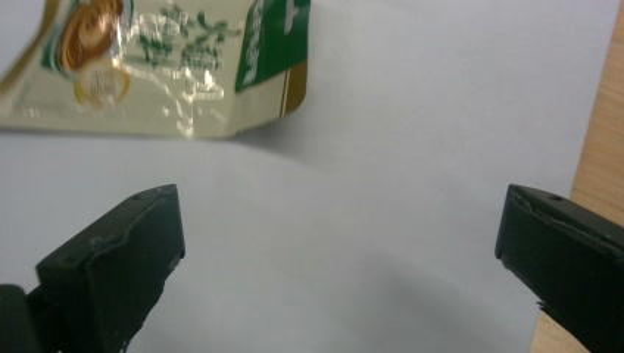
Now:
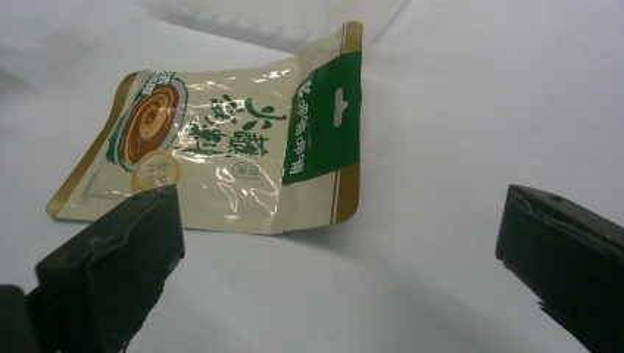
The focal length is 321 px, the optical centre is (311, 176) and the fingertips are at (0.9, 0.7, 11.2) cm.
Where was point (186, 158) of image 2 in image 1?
[134, 67]
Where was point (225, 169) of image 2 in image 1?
[178, 79]
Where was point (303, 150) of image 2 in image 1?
[256, 58]
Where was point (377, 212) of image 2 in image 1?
[327, 119]
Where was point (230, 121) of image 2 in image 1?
[181, 31]
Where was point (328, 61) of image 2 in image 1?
out of view
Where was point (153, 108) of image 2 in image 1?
[94, 15]
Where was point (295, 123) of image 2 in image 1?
[249, 38]
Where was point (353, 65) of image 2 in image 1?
out of view
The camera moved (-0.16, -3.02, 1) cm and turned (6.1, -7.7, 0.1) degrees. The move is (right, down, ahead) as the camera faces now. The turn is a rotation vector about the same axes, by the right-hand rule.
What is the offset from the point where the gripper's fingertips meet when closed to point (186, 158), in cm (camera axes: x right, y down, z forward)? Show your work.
Match in image 1: (134, 67)
Lens distortion: small
Without the rotation = (134, 67) rotated by (-6.1, 7.7, -0.1) degrees = (191, 109)
Disparity in y = 109 - 158 = -49 px
Pixels from centre = 109 - 176 = -67 px
Depth = (focal length * move down - pixels from centre * move ahead) / disparity = (321 * (-3.02) - (-67) * 1) / (-49) = (-969.42 - (-67)) / (-49) = -902.42 / (-49) = 18.4 cm
Right of the camera = (x - centre x) * depth / focal length = (186 - 311) * 18.4 / 321 = -7.2 cm
Down from the camera = (y - centre y) * depth / focal length = (158 - 176) * 18.4 / 321 = -1.0 cm
From the fingertips = (right, down, depth) - fingertips = (-7.2, -1.0, 18.4) - (0.9, 0.7, 11.2) = (-8.1, -1.7, 7.2) cm
Between the fingers? no
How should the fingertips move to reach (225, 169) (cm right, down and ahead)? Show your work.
Match in image 1: (178, 79)
Lens distortion: small
Without the rotation = (178, 79) rotated by (-6.1, 7.7, -0.1) degrees = (229, 119)
Disparity in y = 119 - 169 = -50 px
Pixels from centre = 119 - 176 = -57 px
Depth = (focal length * move down - pixels from centre * move ahead) / disparity = (321 * (-3.02) - (-57) * 1) / (-50) = (-969.42 - (-57)) / (-50) = -912.42 / (-50) = 18.2 cm
Right of the camera = (x - centre x) * depth / focal length = (225 - 311) * 18.2 / 321 = -4.9 cm
Down from the camera = (y - centre y) * depth / focal length = (169 - 176) * 18.2 / 321 = -0.4 cm
From the fingertips = (right, down, depth) - fingertips = (-4.9, -0.4, 18.2) - (0.9, 0.7, 11.2) = (-5.8, -1.1, 7.0) cm
Between the fingers? no
